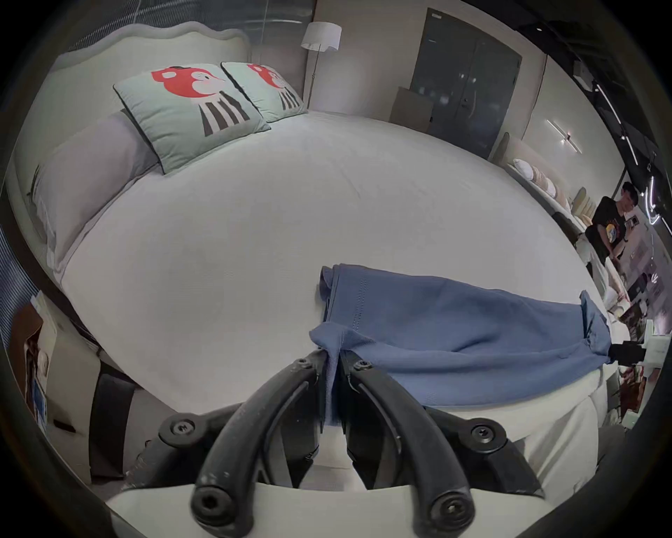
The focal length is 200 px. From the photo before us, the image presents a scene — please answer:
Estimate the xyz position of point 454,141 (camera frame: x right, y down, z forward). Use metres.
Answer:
(1.689, -1.819, 2.137)

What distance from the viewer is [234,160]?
0.353 m

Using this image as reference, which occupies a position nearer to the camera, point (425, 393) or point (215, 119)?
point (425, 393)

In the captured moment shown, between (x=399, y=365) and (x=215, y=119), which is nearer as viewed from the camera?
(x=399, y=365)

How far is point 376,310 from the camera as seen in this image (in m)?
0.161

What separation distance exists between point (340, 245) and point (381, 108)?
280.4 centimetres

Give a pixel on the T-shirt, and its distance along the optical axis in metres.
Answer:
[454,327], 0.159 metres

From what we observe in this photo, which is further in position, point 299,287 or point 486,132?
point 486,132

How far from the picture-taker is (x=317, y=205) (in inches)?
10.41

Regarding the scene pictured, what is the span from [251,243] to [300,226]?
6.2 cm

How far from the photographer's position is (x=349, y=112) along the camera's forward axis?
212.1cm

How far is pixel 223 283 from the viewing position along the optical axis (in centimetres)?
16.9

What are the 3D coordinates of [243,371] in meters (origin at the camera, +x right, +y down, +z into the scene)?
(-0.069, 0.076, 0.125)

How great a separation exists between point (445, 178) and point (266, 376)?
55.4 centimetres

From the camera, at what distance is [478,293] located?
170 mm

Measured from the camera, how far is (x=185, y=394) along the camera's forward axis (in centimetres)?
10.2

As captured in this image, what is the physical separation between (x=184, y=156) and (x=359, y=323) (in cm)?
49.5

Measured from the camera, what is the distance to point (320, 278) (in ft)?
0.577
